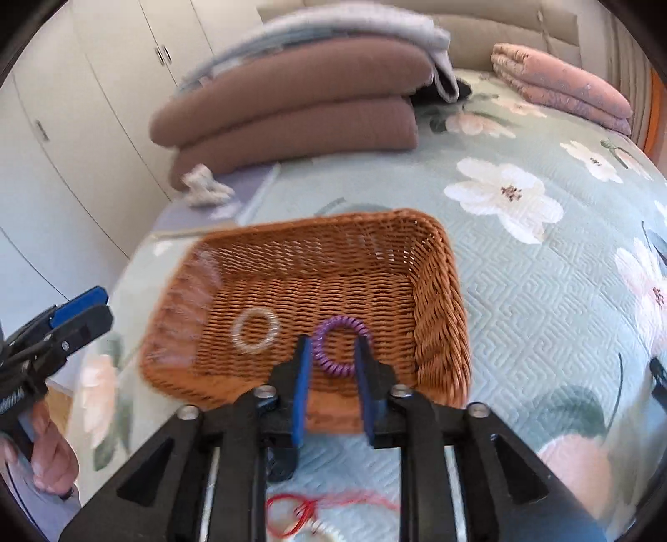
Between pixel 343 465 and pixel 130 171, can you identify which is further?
pixel 130 171

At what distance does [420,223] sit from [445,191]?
0.513 feet

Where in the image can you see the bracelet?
(255, 328)

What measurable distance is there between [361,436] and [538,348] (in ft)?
0.597

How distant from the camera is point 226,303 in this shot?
28.3cm

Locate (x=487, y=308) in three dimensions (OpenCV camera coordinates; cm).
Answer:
(15.2, 3.1, 21.6)

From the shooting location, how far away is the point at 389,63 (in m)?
0.311

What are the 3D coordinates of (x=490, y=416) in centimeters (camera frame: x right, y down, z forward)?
(5.0, 4.4, 6.1)

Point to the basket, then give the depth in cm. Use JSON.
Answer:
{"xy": [442, 309], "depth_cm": 17.1}

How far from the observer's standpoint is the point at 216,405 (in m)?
0.157

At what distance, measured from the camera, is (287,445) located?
0.066 m

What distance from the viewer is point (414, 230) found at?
22.9 cm

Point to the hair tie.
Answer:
(339, 345)

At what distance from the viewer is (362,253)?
25.6 centimetres

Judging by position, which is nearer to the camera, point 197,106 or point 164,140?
point 197,106

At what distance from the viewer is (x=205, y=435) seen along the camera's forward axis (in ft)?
0.201

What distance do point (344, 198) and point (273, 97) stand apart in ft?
0.815

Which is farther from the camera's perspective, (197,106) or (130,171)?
(130,171)

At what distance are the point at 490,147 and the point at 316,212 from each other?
37.3cm

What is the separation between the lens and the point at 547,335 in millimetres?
179
